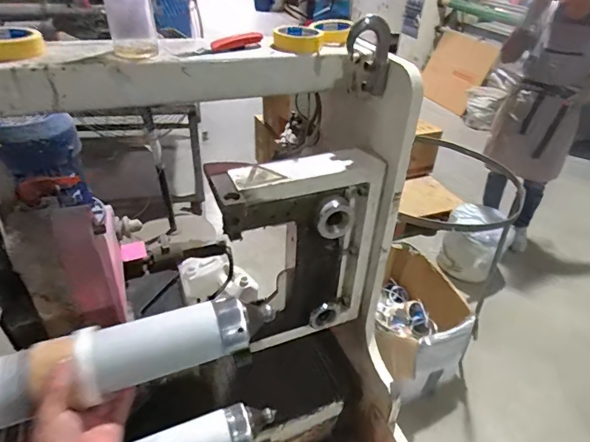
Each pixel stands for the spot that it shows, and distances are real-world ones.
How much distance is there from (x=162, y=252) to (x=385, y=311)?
1.05 meters

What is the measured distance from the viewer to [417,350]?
1.39 metres

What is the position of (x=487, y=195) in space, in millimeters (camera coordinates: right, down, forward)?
(1216, -158, 2481)

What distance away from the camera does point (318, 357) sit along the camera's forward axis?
111.3cm

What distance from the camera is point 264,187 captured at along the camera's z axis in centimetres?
69.4

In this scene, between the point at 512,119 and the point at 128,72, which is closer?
the point at 128,72

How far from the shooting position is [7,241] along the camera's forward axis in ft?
2.06

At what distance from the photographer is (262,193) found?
697mm

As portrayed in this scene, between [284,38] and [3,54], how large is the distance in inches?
17.82

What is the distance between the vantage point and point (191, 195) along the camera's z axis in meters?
2.61

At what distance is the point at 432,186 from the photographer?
8.853ft

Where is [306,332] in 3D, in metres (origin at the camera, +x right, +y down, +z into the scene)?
(0.028, 0.262, 0.953)

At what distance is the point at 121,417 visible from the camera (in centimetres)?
50.1

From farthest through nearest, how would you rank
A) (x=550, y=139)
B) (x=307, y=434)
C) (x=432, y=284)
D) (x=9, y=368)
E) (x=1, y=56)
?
(x=550, y=139) > (x=432, y=284) > (x=307, y=434) > (x=1, y=56) > (x=9, y=368)

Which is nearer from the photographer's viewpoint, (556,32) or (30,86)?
(30,86)

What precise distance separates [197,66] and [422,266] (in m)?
1.43

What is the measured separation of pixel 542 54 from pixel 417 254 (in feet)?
3.67

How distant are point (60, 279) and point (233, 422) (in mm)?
368

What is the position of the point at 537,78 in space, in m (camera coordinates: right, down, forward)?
(1.209, -0.709, 1.937)

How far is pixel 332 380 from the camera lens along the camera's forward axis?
1123mm

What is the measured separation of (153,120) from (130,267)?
37.30 inches

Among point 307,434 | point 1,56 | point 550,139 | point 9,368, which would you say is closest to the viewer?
point 9,368

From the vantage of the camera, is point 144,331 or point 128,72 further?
point 128,72
